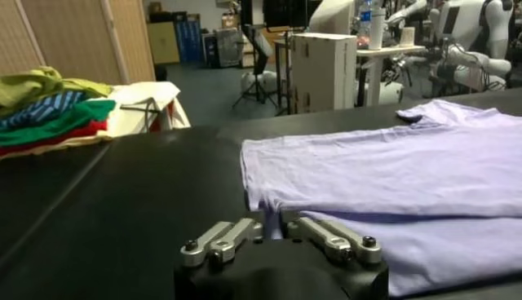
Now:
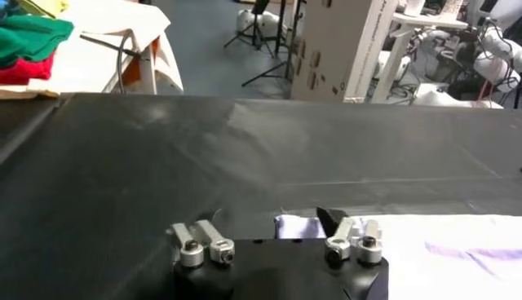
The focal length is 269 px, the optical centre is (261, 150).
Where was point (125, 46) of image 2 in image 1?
[149, 108]
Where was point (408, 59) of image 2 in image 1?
[399, 85]
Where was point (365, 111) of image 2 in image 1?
[312, 116]
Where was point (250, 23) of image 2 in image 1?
[252, 82]
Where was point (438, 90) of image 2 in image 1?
hidden
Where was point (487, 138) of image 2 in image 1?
[399, 118]
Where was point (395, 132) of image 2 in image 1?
[330, 124]
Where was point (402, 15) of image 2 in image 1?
[367, 51]
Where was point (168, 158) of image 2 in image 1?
[180, 157]
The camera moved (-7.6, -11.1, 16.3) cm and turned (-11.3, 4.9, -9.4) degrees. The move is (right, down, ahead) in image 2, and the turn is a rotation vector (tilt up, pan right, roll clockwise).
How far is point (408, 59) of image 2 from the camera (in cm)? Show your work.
In image 1: (399, 85)
Lens distortion: small
Corrected for the turn = (399, 85) rotated by (11.3, -4.9, 9.4) degrees = (392, 52)
Shift in x = 392 - 408 = -16 px
Pixels from centre = 392 - 261 = 131 px
Depth = (focal length * move right - pixels from centre * move ahead) / shift = (269 * (-7.6) - 131 * 16.3) / (-16) = (-2044.4 - 2135.3) / (-16) = -4179.7 / (-16) = 261.2 cm
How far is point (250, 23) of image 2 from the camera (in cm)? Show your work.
In image 1: (252, 82)
Lens distortion: small
Corrected for the turn = (252, 82) rotated by (11.3, -4.9, 9.4) degrees = (244, 19)
Shift in x = 244 - 250 = -6 px, too small to triangulate
Depth ≈ 325.2 cm
